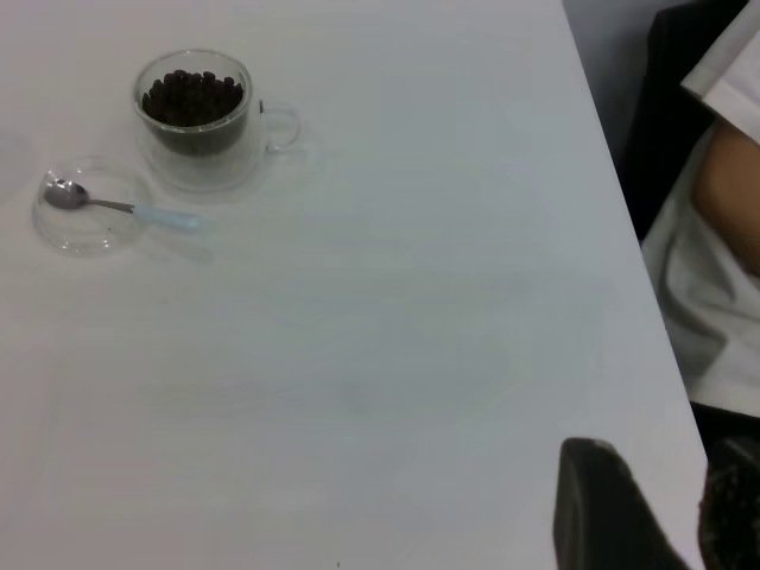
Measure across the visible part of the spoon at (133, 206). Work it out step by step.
Actual size ~ 12.2 cm
Edges: (46, 191), (202, 218)
Apparent size = sqrt((202 - 46)**2 + (218 - 191)**2) = 158 px
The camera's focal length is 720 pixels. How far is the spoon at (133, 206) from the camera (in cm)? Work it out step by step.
Depth = focal length * actual size / apparent size = 720 * 12.2 / 158 = 55.6 cm
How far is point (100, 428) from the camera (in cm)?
47.8
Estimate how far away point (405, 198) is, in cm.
59.3
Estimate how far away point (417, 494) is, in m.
0.468
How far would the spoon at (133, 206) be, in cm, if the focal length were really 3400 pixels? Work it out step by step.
Depth = focal length * actual size / apparent size = 3400 * 12.2 / 158 = 262.5 cm
